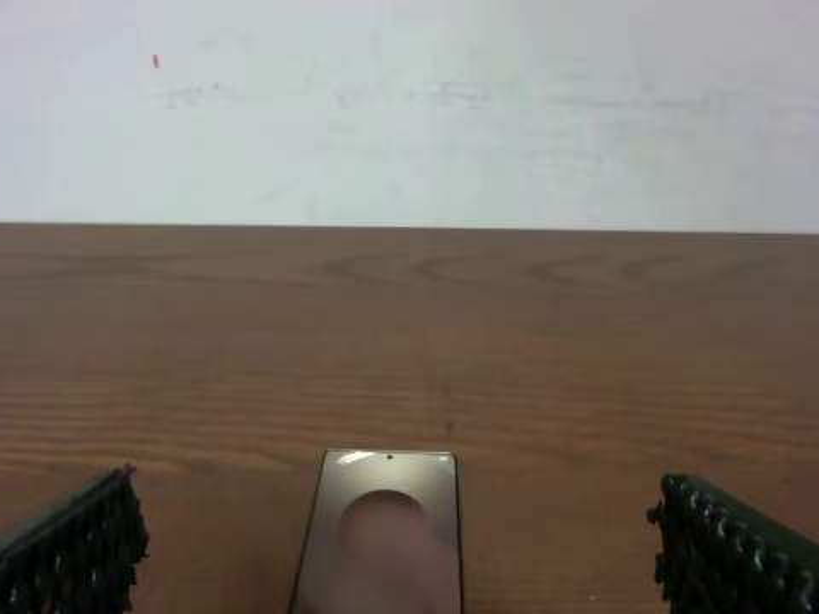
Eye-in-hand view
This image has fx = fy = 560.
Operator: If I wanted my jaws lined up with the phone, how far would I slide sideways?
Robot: left 1.5 centimeters
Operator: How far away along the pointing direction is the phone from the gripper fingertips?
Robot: around 11.7 centimeters
